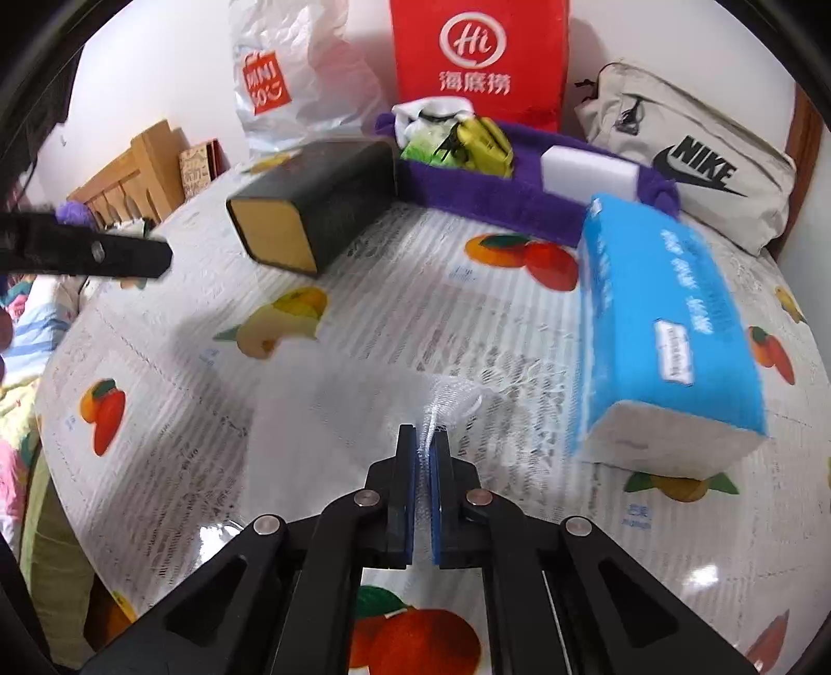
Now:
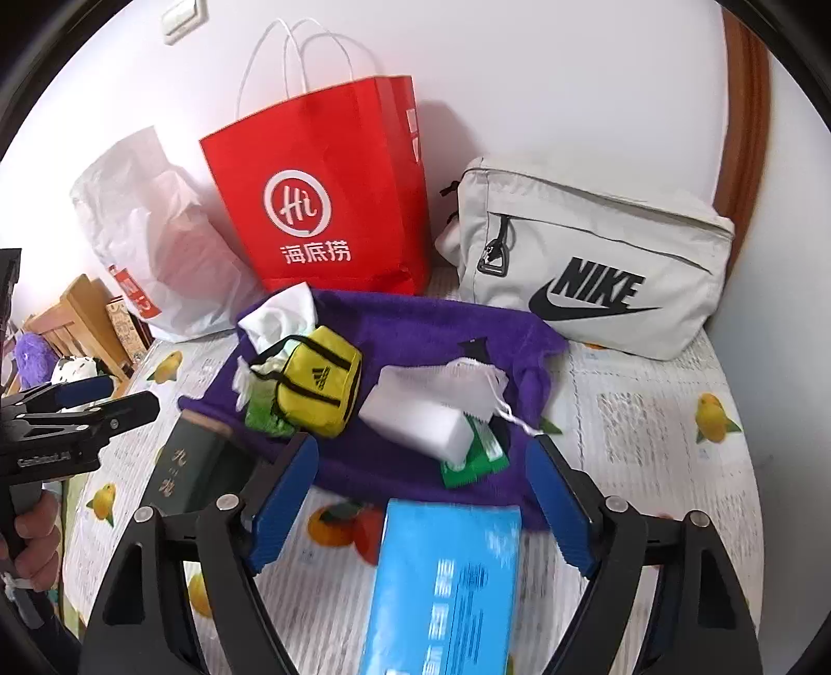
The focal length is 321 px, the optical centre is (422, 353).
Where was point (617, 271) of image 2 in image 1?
[717, 156]
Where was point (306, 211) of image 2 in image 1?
[480, 46]
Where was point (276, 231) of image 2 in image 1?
[442, 58]
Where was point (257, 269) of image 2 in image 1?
[404, 91]
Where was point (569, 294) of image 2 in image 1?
[684, 160]
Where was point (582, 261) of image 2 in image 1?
[693, 140]
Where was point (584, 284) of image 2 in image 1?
[695, 157]
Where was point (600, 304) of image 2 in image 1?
[706, 176]
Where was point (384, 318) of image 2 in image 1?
[526, 147]
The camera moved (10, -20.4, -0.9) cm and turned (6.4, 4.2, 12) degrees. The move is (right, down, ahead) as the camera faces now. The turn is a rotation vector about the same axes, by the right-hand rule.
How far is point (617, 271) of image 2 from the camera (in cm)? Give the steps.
Same point in image 1: (717, 156)
Lens distortion: too large to triangulate
Depth ≈ 26.4 cm
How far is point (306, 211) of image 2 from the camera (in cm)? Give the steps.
Same point in image 1: (480, 46)
Lens distortion: too large to triangulate
Depth ≈ 30.6 cm
